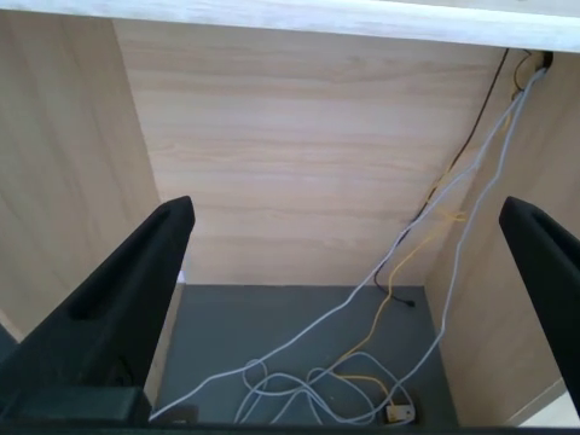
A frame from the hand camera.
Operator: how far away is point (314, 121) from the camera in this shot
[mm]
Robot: Approx. 822 millimetres
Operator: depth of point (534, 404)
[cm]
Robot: Approx. 70.0 centimetres
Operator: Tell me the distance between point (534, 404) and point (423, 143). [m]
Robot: Approx. 0.553 metres
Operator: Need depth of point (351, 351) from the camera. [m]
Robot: Approx. 1.081 metres
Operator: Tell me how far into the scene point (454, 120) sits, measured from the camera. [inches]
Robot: Approx. 31.9 inches
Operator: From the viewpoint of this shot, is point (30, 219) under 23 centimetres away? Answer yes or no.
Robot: No
